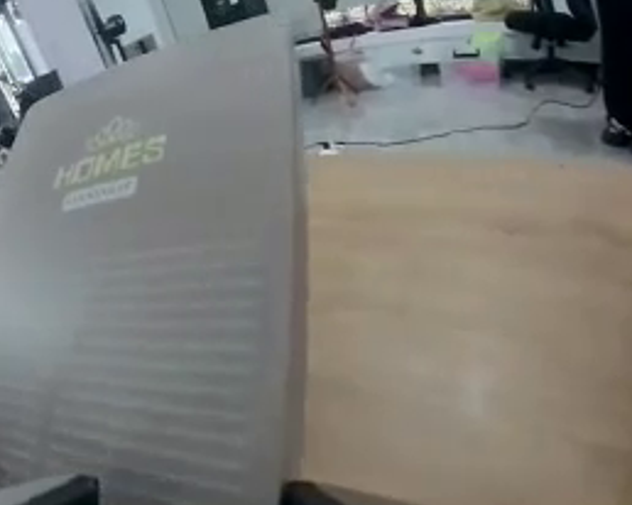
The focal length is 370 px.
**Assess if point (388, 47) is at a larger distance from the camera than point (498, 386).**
Yes.

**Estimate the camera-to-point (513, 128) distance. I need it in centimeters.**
About 182 cm.

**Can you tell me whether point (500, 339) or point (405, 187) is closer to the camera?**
Point (500, 339).

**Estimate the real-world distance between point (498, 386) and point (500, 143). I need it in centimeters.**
About 172 cm.

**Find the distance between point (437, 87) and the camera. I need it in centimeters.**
About 271 cm.

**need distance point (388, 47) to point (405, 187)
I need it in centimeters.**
About 312 cm.

